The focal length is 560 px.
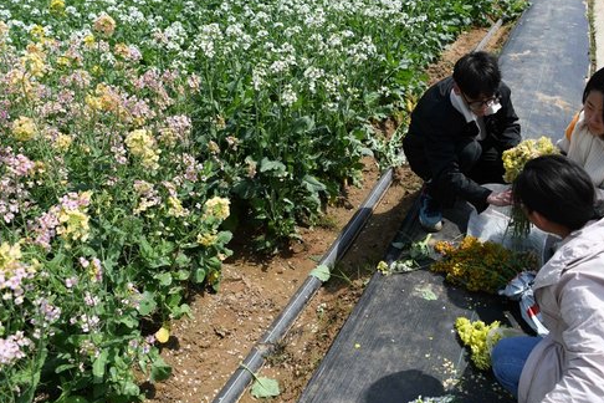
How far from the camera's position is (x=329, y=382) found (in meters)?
3.16

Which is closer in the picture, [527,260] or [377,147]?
[527,260]

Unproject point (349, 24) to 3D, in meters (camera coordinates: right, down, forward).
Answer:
(0.54, -1.99, 6.30)

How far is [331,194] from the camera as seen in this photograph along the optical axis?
4.73m

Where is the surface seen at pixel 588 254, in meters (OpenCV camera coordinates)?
(1.11, 0.20, 2.16)

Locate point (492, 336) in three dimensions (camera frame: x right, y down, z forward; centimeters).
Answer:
(109, 77, 319)

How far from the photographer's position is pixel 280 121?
4046mm

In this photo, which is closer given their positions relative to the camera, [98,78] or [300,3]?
[98,78]

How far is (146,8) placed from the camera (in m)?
6.43

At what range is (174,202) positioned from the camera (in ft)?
9.78

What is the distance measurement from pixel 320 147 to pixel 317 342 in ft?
5.46

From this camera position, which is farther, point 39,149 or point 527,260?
point 527,260

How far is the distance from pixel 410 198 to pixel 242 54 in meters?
1.93

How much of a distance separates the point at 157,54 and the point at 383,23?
8.07 ft

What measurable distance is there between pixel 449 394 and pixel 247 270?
70.9 inches

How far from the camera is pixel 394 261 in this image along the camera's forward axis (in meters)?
4.00

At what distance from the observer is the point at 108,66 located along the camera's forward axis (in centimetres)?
436

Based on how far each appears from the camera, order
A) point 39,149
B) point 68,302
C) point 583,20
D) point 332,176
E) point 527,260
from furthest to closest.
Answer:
point 583,20, point 332,176, point 527,260, point 39,149, point 68,302

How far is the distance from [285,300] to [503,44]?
19.6 feet

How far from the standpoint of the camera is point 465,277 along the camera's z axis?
3.74 metres

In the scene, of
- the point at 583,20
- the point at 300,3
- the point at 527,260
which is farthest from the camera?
the point at 583,20

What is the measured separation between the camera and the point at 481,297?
366cm

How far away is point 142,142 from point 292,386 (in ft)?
5.42
